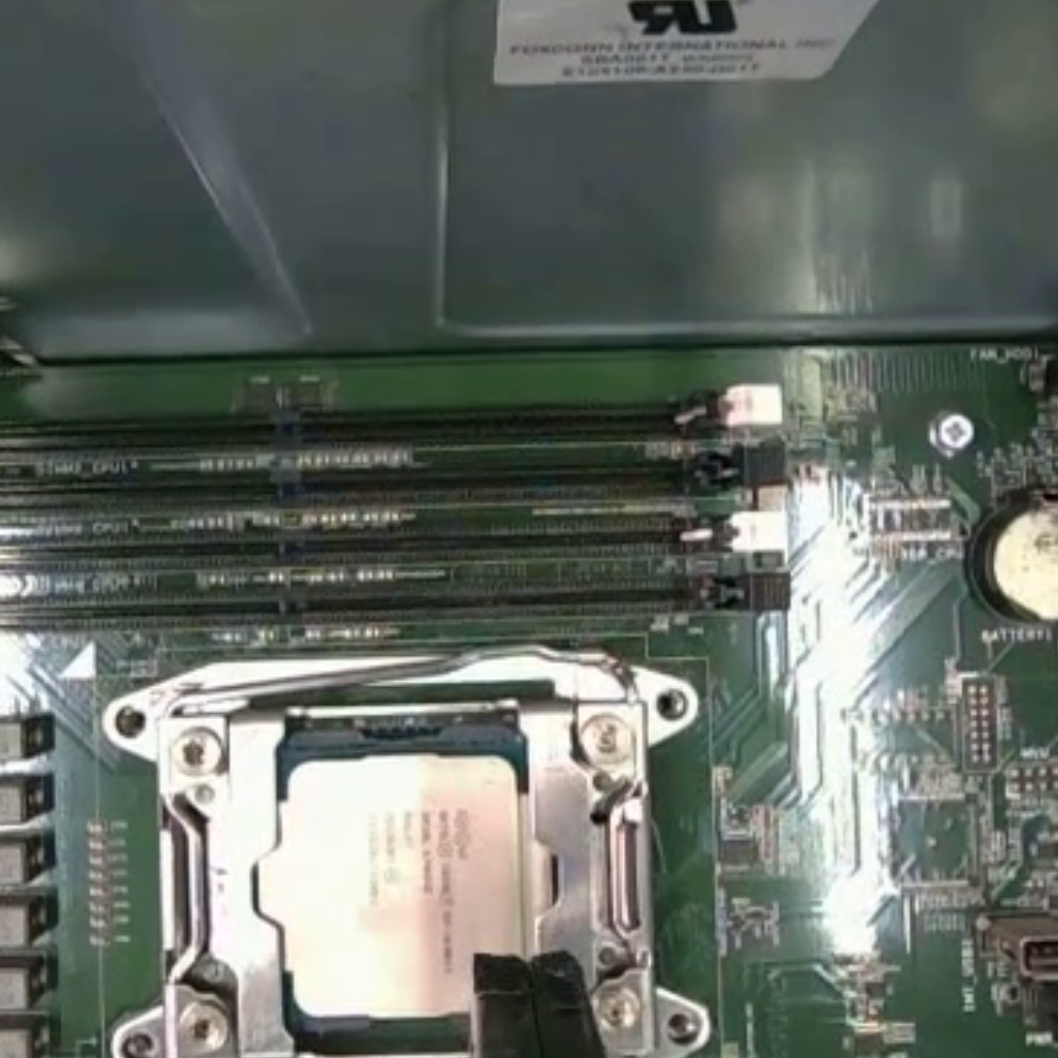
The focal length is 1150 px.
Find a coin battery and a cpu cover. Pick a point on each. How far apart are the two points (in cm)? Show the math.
Coin battery: pixel (1044, 550), depth ≈ 19.9 cm
Cpu cover: pixel (408, 690), depth ≈ 19.8 cm
Gap in the image plane ≈ 11.3 cm
Depth gap = 19.9 - 19.8 = 0.1 cm
Total distance = √(gap in the image plane² + depth gap²) = √(11.3² + 0.1²) = 11.3 cm
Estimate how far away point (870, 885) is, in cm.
20.1
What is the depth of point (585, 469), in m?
0.20
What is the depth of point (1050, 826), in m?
0.20
